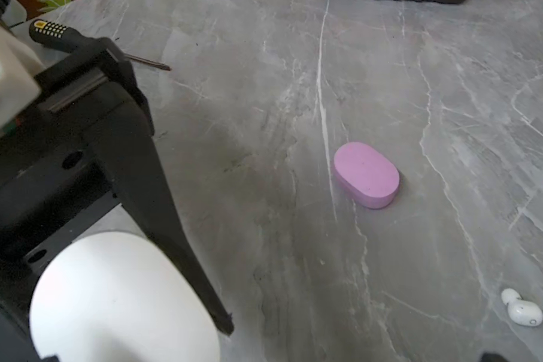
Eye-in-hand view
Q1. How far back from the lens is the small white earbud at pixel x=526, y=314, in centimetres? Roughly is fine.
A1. Roughly 28 centimetres.

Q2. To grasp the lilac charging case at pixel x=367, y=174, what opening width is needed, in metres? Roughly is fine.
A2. I'd say 0.06 metres.

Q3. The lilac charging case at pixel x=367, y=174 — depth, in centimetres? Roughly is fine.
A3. 34 centimetres from the camera.

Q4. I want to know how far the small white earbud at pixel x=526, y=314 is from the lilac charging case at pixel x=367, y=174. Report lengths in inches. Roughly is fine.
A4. About 6 inches, straight-line.

